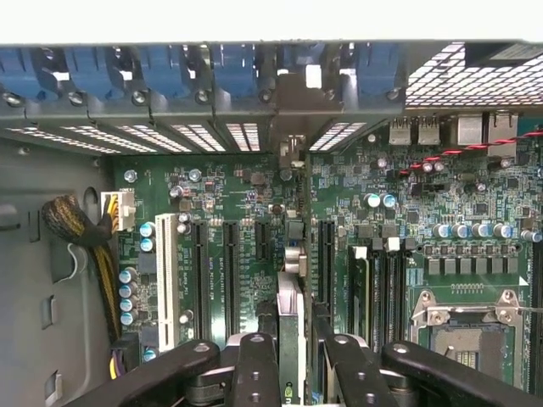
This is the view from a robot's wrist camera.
Input: Is the gap between the camera and the spot at (148, 140) smaller than 20 cm? Return a boolean.
Output: True
Input: Where in the image can you see the motherboard? Don't guess: give "skip" if it isn't shown.
Output: (254, 213)
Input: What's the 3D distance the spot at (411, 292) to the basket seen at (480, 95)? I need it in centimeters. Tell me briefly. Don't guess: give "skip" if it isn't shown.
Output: skip
